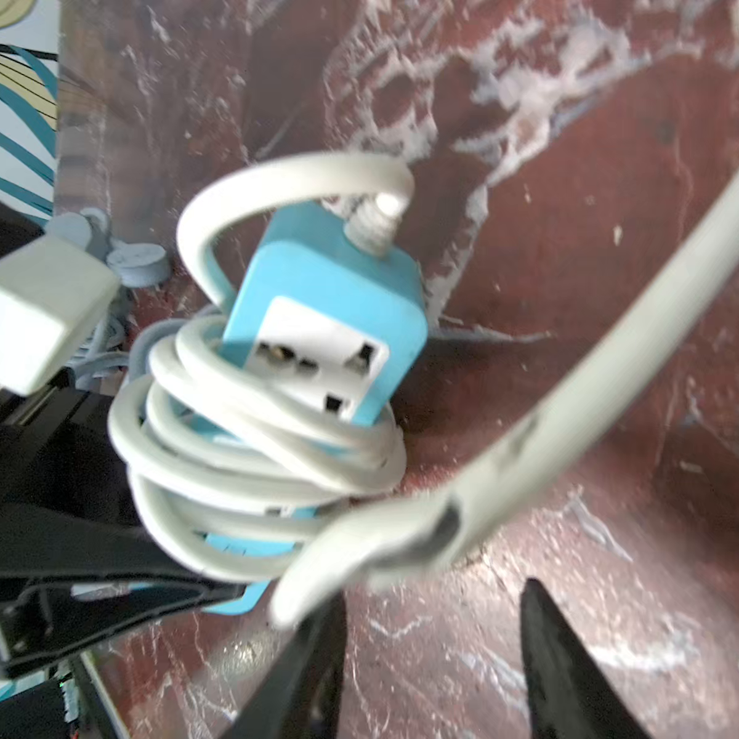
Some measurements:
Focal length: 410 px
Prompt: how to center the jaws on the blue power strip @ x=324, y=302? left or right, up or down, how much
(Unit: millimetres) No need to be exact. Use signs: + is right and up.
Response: (-27, +54)

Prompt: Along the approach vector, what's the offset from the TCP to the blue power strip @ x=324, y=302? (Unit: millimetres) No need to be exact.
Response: 37

